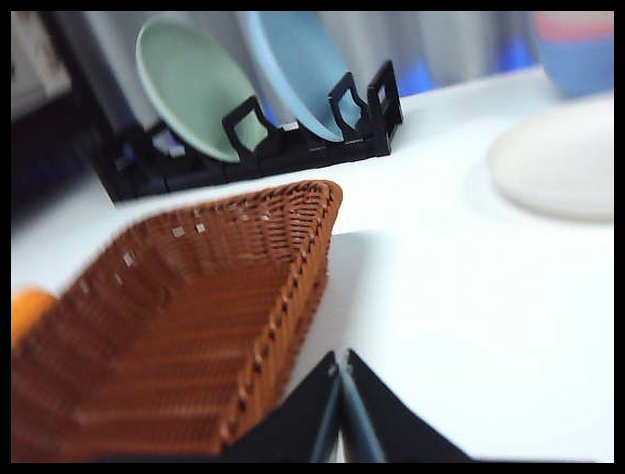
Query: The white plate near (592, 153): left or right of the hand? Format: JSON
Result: {"answer": "right"}
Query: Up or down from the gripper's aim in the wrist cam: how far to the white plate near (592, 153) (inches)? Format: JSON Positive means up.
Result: {"up_in": 0.5}
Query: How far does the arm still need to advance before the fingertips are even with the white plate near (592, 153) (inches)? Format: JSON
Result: {"answer_in": 12.2}
